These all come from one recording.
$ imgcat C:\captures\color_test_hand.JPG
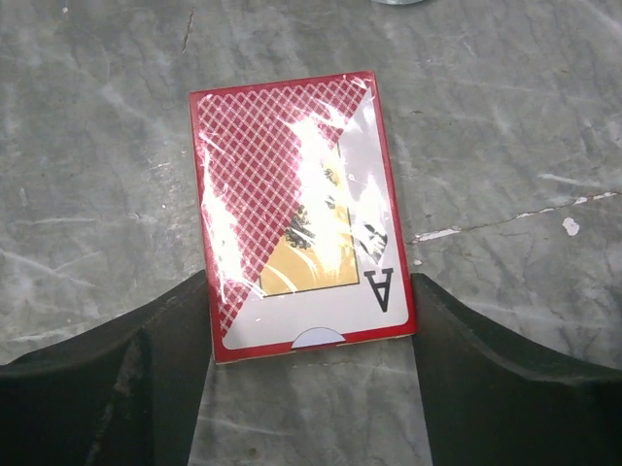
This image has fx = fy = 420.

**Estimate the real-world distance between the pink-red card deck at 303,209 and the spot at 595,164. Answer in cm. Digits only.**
11.7

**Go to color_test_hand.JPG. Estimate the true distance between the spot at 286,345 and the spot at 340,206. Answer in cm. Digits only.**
4.7

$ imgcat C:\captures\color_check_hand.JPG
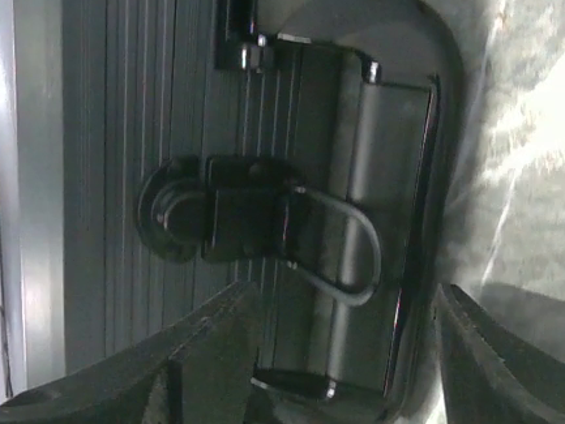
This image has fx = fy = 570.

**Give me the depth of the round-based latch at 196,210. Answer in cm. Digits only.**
17.0

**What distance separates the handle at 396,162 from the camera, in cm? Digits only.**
14.8

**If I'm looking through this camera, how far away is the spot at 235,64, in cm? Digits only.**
16.5

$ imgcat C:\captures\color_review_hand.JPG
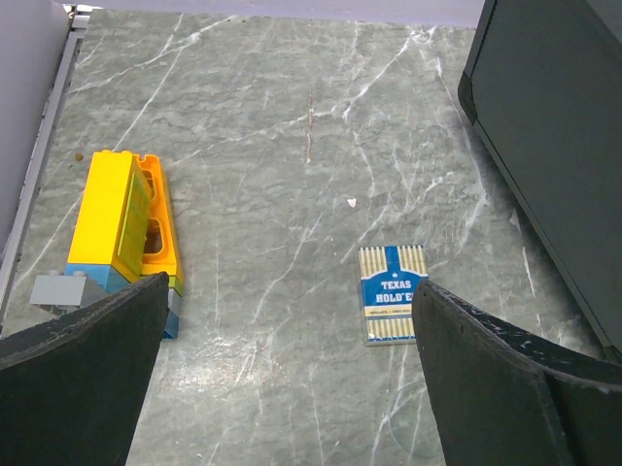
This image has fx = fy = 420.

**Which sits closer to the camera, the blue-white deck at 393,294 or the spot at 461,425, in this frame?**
spot at 461,425

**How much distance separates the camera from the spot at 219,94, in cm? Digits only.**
48.8

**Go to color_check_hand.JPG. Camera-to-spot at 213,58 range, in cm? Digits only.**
16.8

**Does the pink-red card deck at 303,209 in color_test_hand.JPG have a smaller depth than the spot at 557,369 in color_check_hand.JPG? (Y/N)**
N

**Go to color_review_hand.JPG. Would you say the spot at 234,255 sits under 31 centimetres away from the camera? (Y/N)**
N

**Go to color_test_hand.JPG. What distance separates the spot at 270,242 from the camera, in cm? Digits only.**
13.6

